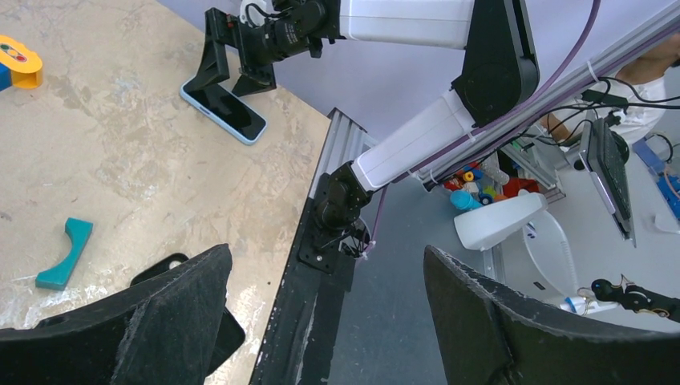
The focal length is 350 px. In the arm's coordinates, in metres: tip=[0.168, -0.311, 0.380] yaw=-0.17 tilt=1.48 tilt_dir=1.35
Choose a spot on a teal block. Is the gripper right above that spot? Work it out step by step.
Teal block: pixel (53, 278)
Going straight down, the gripper lands at: (163, 369)
Offset right in the picture ≈ -0.134 m
Offset up in the picture ≈ 0.070 m
Picture right, in the arm's axes = (cos(yaw), sin(yaw)) = (cos(-0.17), sin(-0.17)) = (0.986, -0.169)
Picture up, in the arm's axes = (-sin(yaw), cos(yaw)) = (0.169, 0.986)
Move = offset right * picture right + offset up * picture up = -0.134 * (0.986, -0.169) + 0.070 * (0.169, 0.986) = (-0.120, 0.092) m
New position = tip + move = (0.168, -0.311) + (-0.120, 0.092) = (0.048, -0.219) m
Length of the move = sqrt((-0.120)^2 + 0.092^2) = 0.151 m
Lined up (within 0.02 m)? 0.151 >= 0.02, so no
